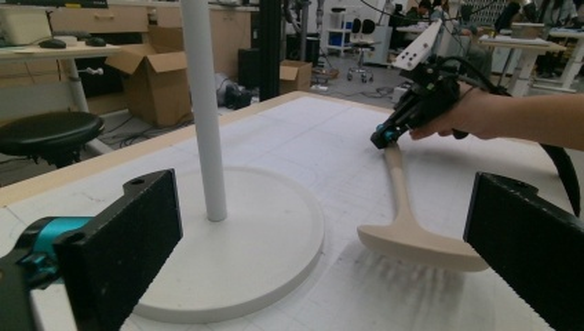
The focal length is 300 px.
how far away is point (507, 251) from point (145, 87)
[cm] approximately 237.2 cm
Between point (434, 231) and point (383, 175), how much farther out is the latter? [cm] approximately 10.0 cm
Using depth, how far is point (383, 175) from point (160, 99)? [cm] approximately 207.0 cm
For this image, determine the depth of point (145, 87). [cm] approximately 210.2 cm
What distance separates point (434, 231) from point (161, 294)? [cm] approximately 25.8 cm
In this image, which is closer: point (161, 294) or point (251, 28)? point (161, 294)
